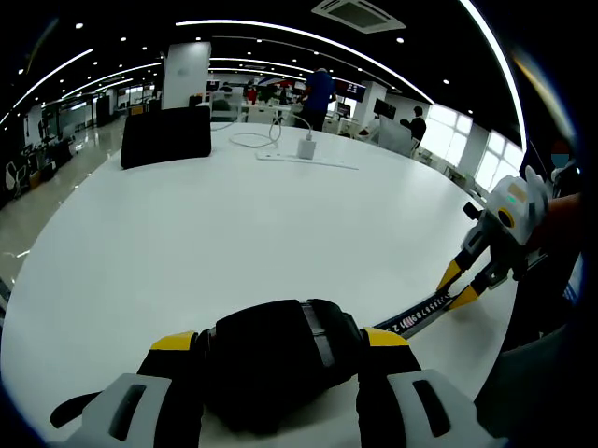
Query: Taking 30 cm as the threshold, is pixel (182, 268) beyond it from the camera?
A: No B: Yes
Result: A
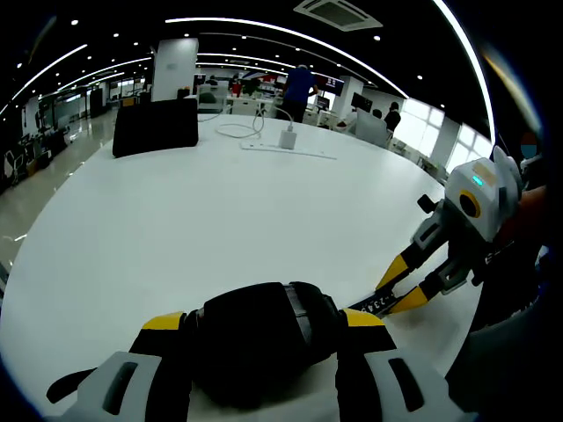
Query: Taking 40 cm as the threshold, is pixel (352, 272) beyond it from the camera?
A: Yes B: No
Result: B
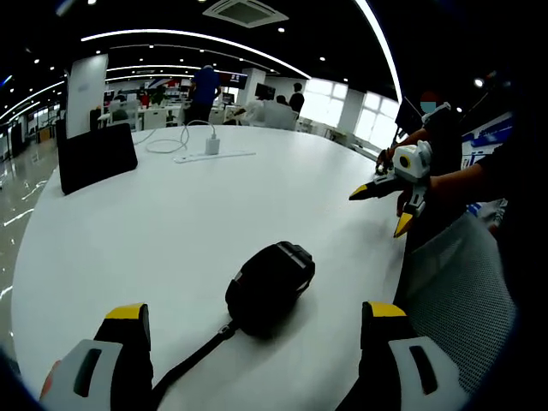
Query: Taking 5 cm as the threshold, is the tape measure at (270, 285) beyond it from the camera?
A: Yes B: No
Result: A
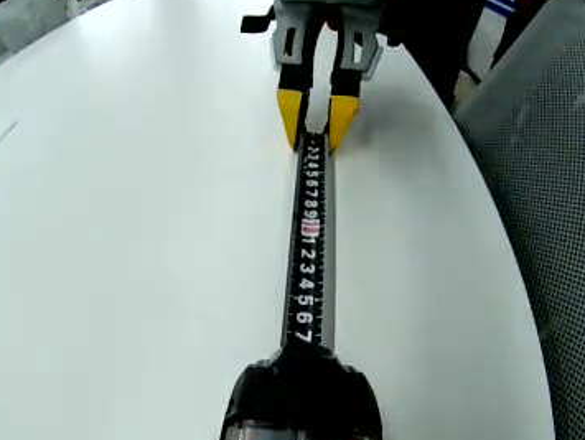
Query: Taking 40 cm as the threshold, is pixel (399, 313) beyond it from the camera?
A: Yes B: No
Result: B
